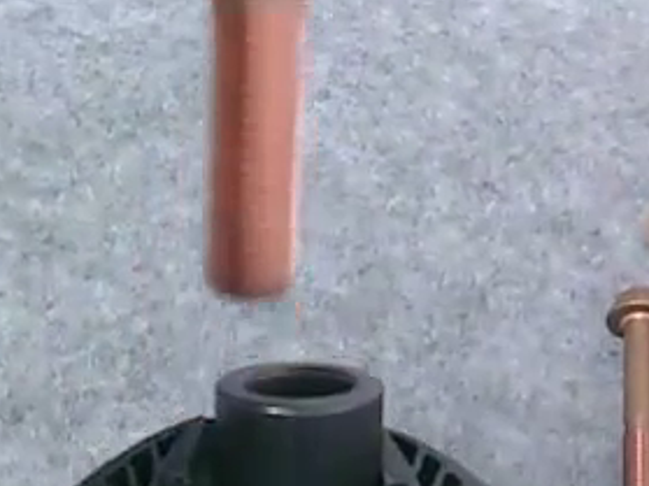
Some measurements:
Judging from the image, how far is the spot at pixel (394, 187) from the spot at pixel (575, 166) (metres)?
0.07
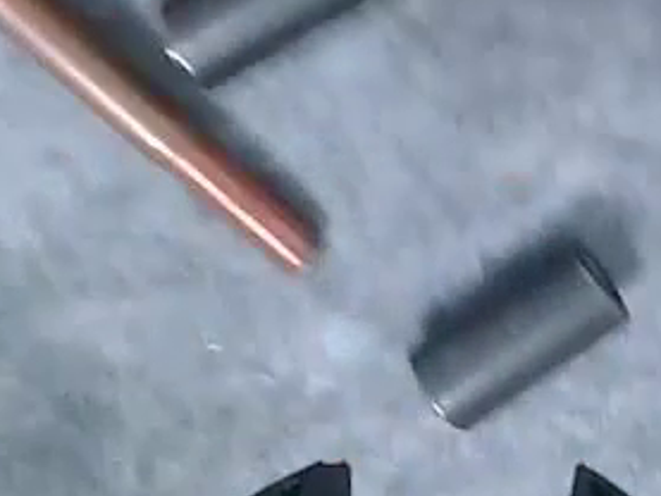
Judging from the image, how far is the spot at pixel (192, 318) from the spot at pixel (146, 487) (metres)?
0.04
